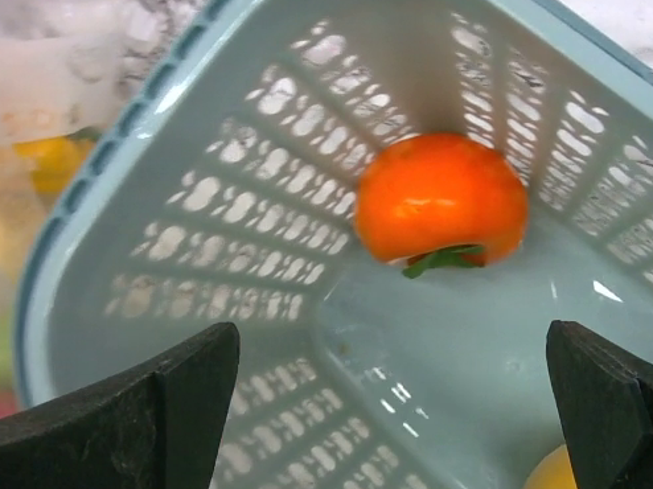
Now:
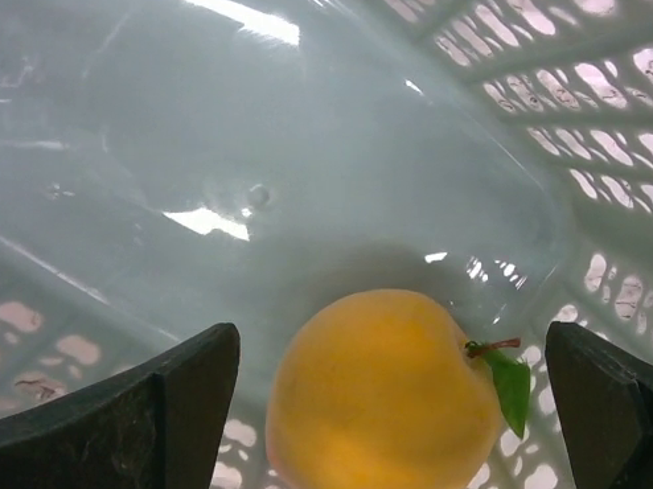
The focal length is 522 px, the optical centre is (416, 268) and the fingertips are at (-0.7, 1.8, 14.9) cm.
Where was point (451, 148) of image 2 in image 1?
out of view
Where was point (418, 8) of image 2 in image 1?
[633, 256]
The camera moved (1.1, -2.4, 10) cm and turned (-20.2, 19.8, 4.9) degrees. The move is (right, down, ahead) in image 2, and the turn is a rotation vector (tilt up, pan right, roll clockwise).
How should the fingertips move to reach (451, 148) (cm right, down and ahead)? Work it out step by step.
Same point in image 1: out of view, so can't triangulate
Depth by eye: about 20.9 cm
Right of the camera = (x - centre x) * depth / focal length = (451 - 416) * 20.9 / 522 = 1.4 cm
Down from the camera = (y - centre y) * depth / focal length = (148 - 268) * 20.9 / 522 = -4.8 cm
Offset = (right, down, depth) - fingertips = (1.4, -4.8, 20.9) - (-0.7, 1.8, 14.9) = (2.1, -6.6, 6.0) cm
Between the fingers? no
